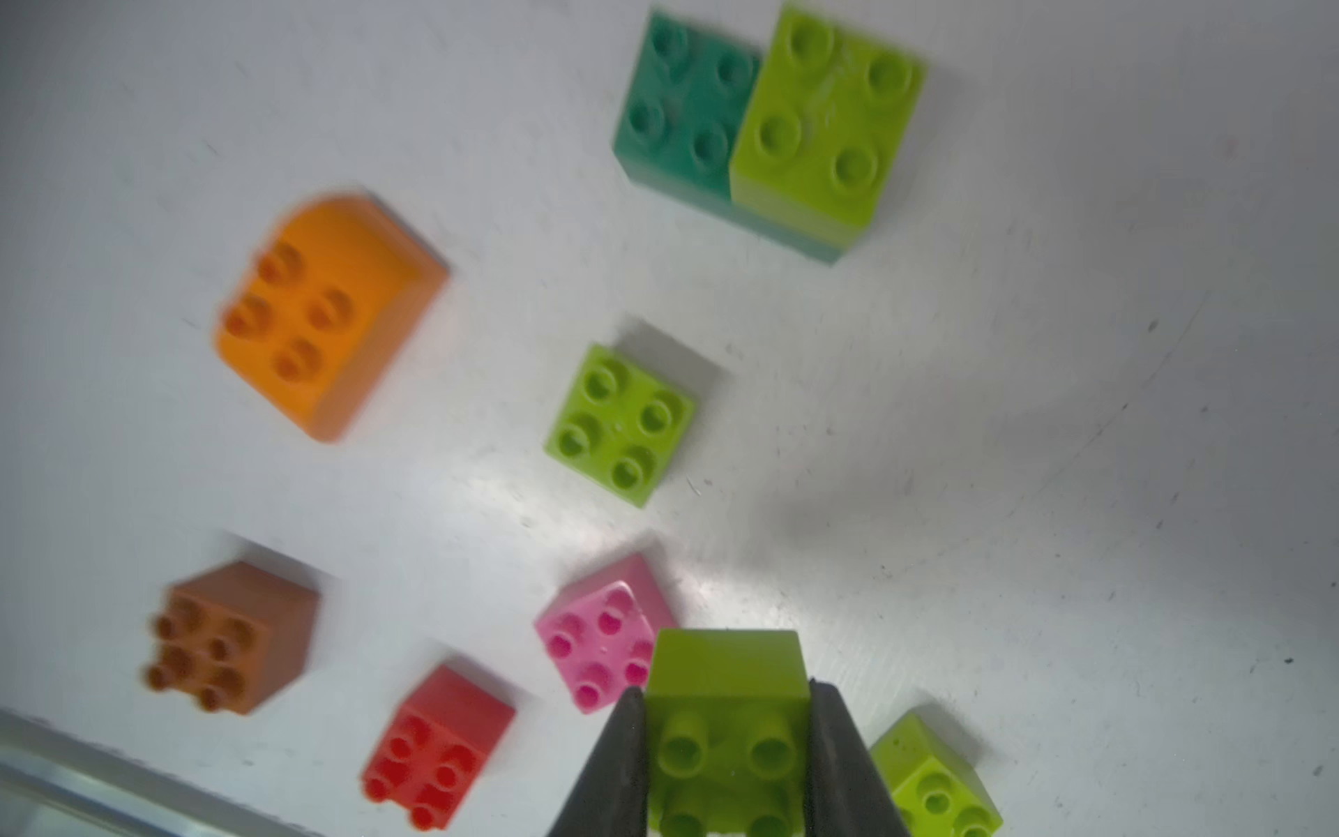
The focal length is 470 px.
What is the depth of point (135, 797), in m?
0.168
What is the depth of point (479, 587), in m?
0.153
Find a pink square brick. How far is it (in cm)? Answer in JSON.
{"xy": [601, 636], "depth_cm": 13.4}
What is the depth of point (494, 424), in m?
0.144
